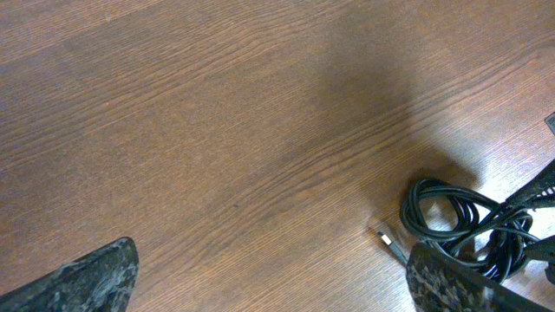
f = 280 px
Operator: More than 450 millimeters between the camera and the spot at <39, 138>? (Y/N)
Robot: N
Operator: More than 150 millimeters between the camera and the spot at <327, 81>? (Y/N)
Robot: Y
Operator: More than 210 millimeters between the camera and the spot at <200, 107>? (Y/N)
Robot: Y
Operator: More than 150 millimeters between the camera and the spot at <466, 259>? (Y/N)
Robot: Y
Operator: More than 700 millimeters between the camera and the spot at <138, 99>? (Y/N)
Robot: N
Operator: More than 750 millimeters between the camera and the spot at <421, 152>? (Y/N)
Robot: N
